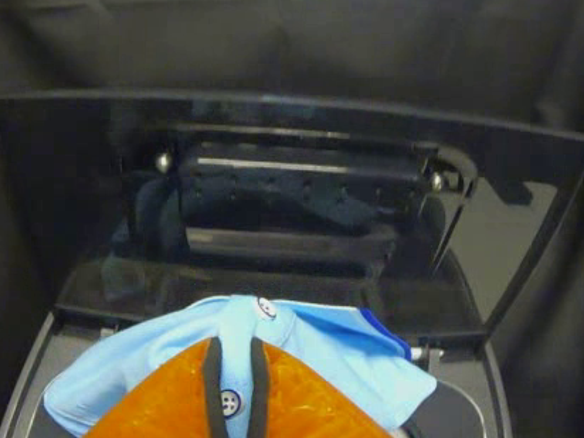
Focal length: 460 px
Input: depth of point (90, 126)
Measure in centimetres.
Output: 24.1
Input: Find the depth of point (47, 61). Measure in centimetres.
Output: 72.5
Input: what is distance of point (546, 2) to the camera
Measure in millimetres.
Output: 658
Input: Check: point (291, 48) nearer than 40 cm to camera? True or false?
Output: false
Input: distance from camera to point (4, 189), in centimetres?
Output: 27.3
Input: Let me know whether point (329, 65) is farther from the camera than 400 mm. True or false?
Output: true
